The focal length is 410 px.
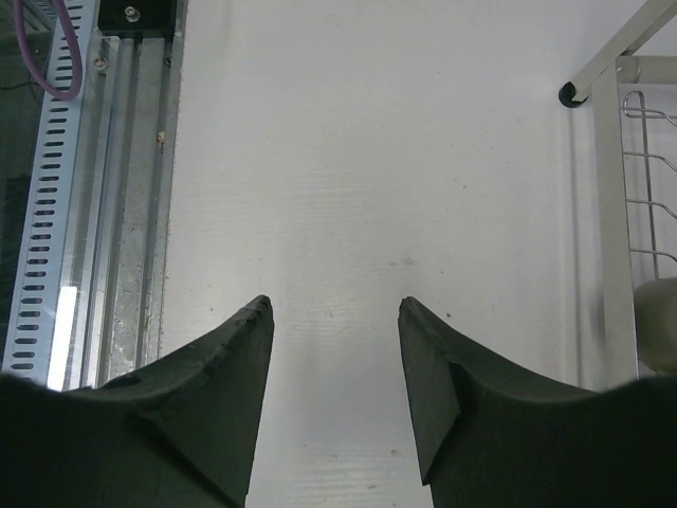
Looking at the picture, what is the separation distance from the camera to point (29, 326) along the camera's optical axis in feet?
1.105

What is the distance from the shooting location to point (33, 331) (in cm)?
33.6

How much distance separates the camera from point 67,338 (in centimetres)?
33.4

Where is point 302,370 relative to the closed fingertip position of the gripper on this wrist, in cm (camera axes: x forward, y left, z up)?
(17.3, 2.8, -7.2)

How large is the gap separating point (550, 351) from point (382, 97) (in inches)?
10.10

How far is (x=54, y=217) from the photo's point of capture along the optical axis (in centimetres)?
35.6

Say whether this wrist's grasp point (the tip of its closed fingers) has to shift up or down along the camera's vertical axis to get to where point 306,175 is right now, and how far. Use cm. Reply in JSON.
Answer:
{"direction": "up", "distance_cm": 8.8}

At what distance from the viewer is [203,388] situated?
73mm

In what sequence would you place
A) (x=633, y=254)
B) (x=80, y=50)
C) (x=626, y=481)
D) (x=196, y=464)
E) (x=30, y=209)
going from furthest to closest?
1. (x=80, y=50)
2. (x=30, y=209)
3. (x=633, y=254)
4. (x=196, y=464)
5. (x=626, y=481)

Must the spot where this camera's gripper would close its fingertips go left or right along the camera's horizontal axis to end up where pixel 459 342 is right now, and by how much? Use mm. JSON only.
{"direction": "right", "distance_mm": 31}

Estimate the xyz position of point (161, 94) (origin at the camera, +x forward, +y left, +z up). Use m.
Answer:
(0.379, 0.166, 0.150)

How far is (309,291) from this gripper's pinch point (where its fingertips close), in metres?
0.187

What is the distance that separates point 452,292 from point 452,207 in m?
0.072

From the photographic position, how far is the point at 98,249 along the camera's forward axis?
34.9cm

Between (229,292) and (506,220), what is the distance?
0.779 ft

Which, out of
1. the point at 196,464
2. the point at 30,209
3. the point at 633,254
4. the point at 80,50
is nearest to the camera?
the point at 196,464

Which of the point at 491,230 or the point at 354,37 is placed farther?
the point at 354,37

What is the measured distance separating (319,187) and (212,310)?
136 mm

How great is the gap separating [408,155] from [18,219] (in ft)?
1.137

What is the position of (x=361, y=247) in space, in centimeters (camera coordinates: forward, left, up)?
(34.1, -1.7, 0.8)

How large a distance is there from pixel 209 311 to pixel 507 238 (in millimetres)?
251

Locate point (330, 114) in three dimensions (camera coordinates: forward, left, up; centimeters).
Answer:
(36.6, 0.9, 12.6)

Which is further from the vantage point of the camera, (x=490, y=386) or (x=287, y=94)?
(x=287, y=94)

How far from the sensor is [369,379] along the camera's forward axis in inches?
12.60

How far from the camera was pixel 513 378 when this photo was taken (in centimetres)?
7.7

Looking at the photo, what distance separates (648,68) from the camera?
30.5 centimetres

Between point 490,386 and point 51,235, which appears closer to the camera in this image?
point 490,386
